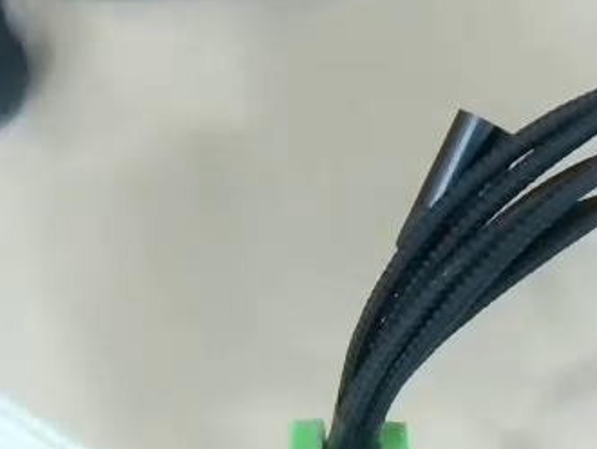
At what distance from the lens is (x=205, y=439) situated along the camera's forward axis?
0.30m

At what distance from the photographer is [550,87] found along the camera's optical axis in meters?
0.21

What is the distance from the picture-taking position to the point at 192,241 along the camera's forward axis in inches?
10.12

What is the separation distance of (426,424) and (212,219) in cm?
13.0

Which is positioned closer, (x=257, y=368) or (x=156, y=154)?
(x=156, y=154)

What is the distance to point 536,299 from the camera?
0.25m

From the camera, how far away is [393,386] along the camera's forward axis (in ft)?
0.40

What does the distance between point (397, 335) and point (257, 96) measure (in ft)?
0.44

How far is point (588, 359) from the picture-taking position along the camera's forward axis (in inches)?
9.98

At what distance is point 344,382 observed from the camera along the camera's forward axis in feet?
0.42

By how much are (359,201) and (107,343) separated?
13.3 centimetres

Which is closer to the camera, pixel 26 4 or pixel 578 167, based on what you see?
pixel 578 167

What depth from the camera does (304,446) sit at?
13.3 centimetres

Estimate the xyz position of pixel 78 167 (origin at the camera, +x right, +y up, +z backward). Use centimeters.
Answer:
(-8.7, 2.3, -25.1)

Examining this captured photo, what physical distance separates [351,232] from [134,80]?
98mm

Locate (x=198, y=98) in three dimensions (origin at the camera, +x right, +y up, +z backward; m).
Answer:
(-0.037, 0.045, -0.233)

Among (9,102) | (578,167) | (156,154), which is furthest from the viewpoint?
(156,154)
